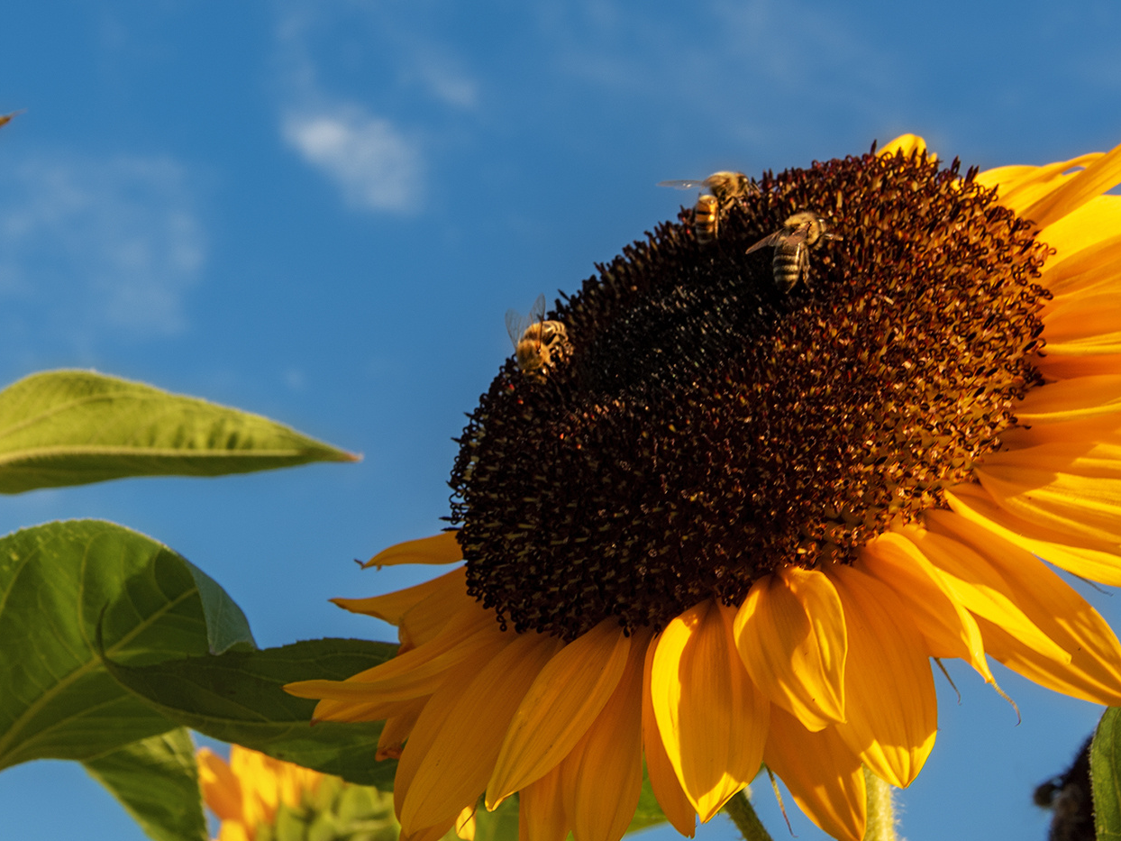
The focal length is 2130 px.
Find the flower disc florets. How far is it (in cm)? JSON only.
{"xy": [750, 398], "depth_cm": 36.5}
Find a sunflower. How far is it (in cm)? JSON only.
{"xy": [821, 487], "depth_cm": 35.5}
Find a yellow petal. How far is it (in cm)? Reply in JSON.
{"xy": [1111, 495], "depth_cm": 35.3}
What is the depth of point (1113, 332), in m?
0.373
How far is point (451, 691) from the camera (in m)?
0.392
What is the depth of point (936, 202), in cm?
38.6
